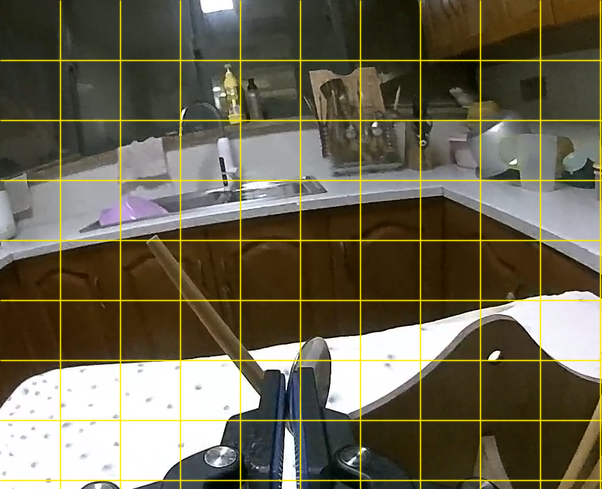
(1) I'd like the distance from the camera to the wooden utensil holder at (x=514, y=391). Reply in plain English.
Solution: Estimated at 13.0 centimetres.
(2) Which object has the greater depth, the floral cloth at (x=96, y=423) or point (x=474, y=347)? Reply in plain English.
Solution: The floral cloth at (x=96, y=423) sits farther back.
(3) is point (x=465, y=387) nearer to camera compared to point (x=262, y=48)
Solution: yep
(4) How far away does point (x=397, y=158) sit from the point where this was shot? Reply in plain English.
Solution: Roughly 151.7 centimetres.
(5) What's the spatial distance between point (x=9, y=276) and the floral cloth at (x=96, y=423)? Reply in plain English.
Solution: 105.0 centimetres
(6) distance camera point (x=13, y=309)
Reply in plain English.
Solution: Depth: 105.9 centimetres.
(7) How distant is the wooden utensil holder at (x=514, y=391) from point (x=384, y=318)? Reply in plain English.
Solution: About 114.2 centimetres.
